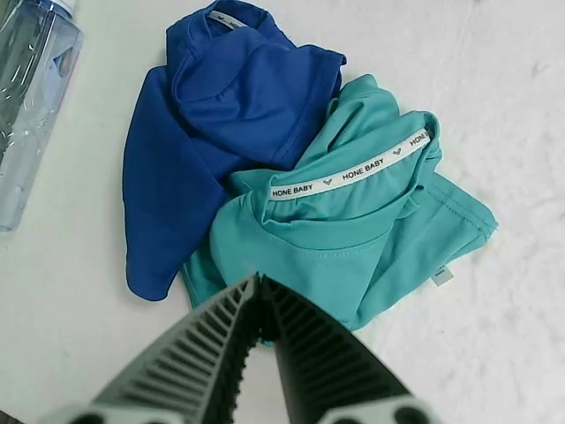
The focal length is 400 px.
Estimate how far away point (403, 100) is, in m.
0.31
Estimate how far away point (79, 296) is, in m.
0.36
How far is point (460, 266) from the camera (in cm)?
28.3
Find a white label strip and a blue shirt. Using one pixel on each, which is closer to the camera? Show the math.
White label strip: at (298, 190), depth ≈ 26.1 cm
Blue shirt: at (238, 99), depth ≈ 30.7 cm
Depths: 26.1 < 30.7
Closer to the camera: white label strip
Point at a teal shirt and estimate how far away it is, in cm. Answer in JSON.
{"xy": [351, 229], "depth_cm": 25.8}
